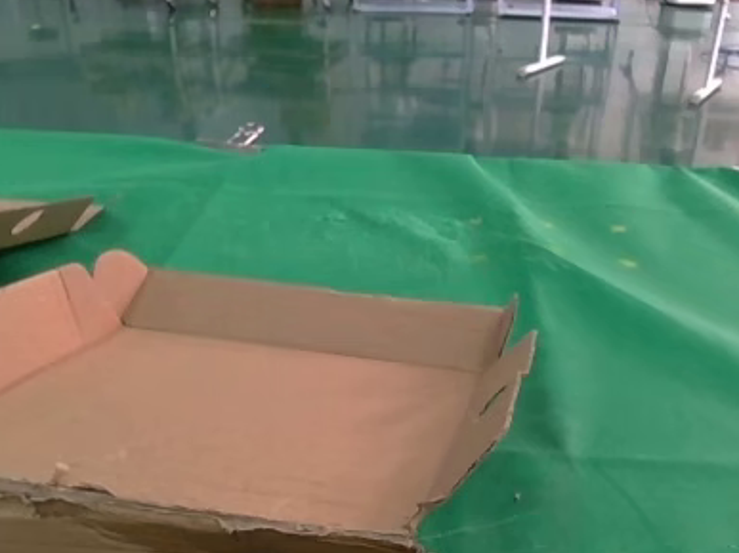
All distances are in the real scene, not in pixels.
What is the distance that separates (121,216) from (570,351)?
37.2 cm

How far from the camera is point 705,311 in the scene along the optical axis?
453 millimetres

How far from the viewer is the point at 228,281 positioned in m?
0.48

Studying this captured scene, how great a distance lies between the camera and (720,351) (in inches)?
16.32

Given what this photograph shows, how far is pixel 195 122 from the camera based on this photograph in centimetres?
313.9

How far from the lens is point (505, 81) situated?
341.4cm

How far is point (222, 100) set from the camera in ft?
11.05

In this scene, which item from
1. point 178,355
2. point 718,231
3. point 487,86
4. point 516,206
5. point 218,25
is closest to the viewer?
point 178,355

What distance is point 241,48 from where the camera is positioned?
403.3 cm

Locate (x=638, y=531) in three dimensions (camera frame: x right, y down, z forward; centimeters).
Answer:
(11.4, 10.8, 30.1)

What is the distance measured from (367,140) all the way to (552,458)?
103.96 inches

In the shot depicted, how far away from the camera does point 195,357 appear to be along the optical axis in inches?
16.48

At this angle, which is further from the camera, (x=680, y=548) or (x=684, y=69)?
(x=684, y=69)

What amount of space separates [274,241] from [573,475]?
0.31m

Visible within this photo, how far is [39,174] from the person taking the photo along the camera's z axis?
696 mm

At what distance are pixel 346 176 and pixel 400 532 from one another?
0.46 meters

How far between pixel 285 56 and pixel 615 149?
1911 millimetres

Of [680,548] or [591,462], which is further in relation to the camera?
[591,462]

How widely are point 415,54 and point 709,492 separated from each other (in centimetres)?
373.6

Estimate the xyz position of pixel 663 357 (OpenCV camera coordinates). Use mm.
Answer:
(167, 46, 411)

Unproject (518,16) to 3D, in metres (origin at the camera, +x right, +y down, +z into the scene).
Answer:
(0.875, -1.518, 4.434)

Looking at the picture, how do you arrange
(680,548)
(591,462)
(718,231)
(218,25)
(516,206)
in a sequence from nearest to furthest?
(680,548) → (591,462) → (718,231) → (516,206) → (218,25)

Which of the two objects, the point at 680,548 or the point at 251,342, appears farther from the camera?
the point at 251,342
